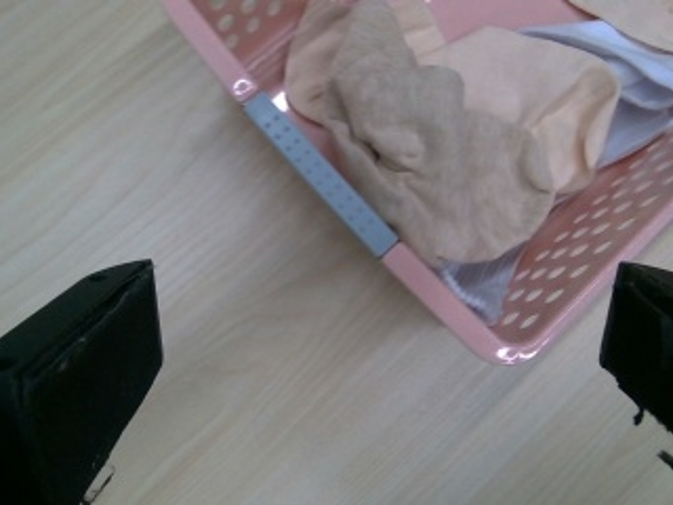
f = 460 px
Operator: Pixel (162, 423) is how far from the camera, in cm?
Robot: 23.9 cm.
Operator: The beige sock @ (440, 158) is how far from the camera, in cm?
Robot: 20.4 cm.
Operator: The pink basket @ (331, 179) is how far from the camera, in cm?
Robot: 17.3 cm.
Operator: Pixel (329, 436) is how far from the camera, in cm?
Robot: 24.2 cm.
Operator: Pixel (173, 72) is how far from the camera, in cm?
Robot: 26.1 cm.
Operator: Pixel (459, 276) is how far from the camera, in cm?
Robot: 23.5 cm.
